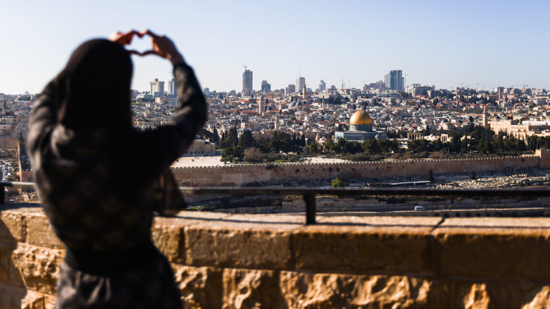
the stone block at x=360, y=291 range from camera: 472 centimetres.
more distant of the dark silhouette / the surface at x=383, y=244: The surface at x=383, y=244.
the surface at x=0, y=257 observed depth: 546 centimetres.
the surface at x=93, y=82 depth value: 337 centimetres.
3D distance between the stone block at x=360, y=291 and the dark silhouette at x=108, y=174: 175 centimetres.
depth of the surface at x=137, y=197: 351 centimetres.
